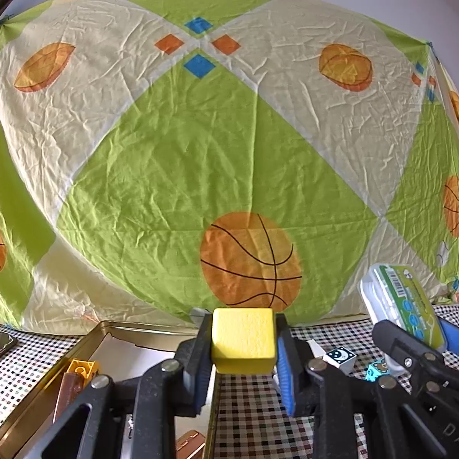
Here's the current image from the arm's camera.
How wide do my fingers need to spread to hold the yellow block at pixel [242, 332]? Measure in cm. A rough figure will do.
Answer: 3 cm.
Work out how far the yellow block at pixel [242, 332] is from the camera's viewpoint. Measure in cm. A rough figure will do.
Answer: 10 cm.
